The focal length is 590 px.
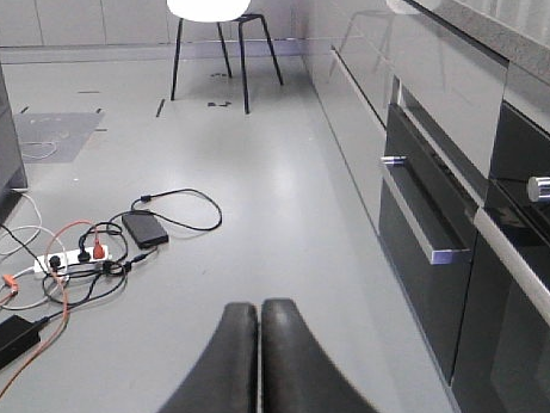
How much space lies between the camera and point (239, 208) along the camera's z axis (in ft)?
6.801

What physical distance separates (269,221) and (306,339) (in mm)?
1900

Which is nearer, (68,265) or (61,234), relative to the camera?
(68,265)

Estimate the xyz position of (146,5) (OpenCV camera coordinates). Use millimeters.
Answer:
(-798, -1245, 3606)

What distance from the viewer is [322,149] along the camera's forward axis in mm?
2507

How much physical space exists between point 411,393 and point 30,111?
239.1 cm

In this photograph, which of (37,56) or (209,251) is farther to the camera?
(37,56)

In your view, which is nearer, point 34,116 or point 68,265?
point 68,265

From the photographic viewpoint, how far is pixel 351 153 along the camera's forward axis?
6.986 ft

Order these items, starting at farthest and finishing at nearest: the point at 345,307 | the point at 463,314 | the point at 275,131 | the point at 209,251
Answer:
the point at 275,131 > the point at 209,251 > the point at 345,307 > the point at 463,314

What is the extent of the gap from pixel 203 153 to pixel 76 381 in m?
1.297

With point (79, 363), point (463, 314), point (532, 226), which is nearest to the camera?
point (532, 226)

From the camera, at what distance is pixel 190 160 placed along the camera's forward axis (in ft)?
7.946

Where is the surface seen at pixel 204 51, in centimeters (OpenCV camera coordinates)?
(-45.3, -99.3, 375.4)

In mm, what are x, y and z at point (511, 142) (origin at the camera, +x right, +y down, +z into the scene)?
(324, -88, 824)

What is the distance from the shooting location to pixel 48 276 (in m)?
1.700

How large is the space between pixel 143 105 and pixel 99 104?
0.236 metres

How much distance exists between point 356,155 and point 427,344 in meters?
0.847

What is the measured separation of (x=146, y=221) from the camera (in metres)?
1.954

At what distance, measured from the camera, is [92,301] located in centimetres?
161.4

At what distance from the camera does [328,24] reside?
2389 millimetres

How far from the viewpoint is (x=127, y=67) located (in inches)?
142.77

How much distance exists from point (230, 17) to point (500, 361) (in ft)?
7.208
